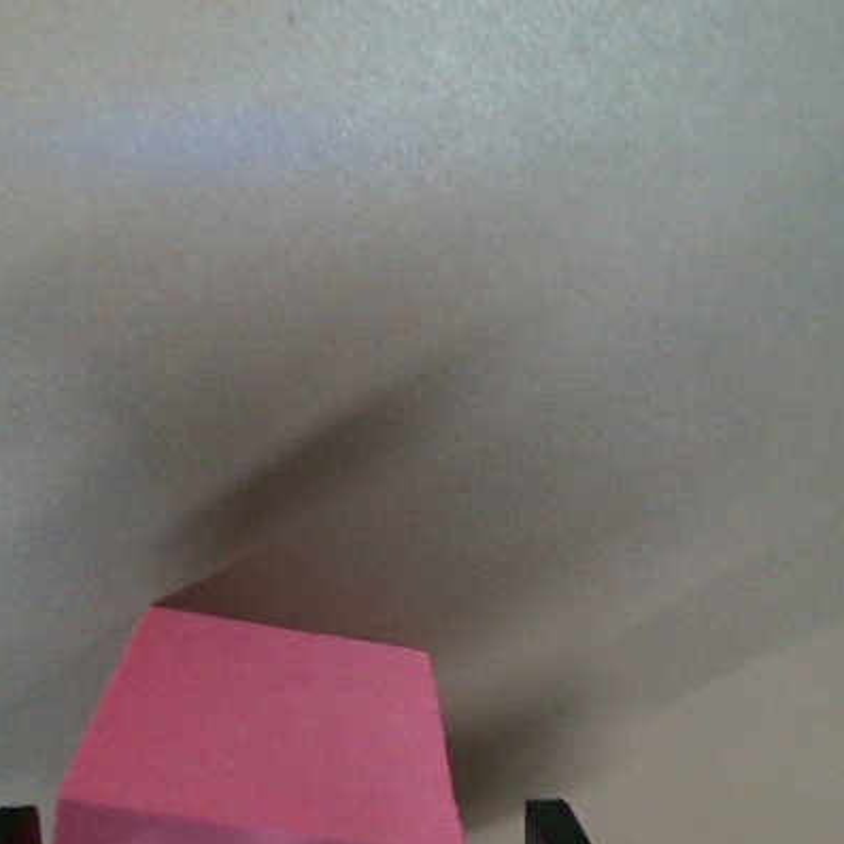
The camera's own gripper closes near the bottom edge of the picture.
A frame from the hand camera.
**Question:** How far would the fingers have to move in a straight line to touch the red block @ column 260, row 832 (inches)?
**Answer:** My estimate: 2.1 inches.

